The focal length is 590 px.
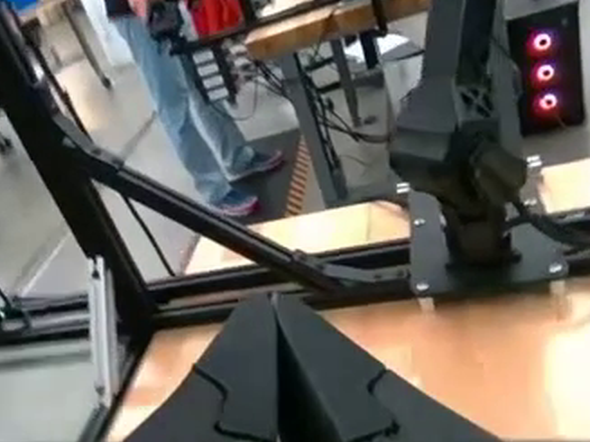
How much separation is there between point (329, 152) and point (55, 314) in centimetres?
140.2

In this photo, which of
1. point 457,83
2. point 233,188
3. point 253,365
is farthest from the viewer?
point 233,188

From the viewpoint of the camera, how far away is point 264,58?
1745 mm

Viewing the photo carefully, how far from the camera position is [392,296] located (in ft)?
1.878

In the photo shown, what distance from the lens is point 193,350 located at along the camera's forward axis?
599 mm

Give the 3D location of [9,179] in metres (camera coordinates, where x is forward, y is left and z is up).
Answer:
(4.288, 2.202, 0.323)

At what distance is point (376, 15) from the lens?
165.3cm

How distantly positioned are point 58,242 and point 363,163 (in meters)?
1.732

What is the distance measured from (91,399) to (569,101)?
2.297m

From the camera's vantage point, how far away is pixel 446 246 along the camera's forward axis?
1.885 ft

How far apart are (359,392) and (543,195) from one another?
2.058 feet

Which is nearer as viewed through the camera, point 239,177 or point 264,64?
point 264,64

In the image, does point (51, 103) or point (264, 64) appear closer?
point (51, 103)

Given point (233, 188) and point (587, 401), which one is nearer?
point (587, 401)

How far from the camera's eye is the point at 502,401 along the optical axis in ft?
1.462

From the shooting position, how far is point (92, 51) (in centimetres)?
559.3

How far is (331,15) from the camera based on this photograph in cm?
166.6

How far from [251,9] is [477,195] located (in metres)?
1.530

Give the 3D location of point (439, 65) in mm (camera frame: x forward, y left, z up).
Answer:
(481, -112, 123)

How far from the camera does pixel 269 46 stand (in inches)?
67.66

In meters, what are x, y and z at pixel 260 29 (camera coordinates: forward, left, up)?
(1.812, 0.111, 0.591)

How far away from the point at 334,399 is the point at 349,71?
3.041 m

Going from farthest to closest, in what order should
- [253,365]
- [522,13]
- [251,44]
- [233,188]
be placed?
[233,188]
[522,13]
[251,44]
[253,365]
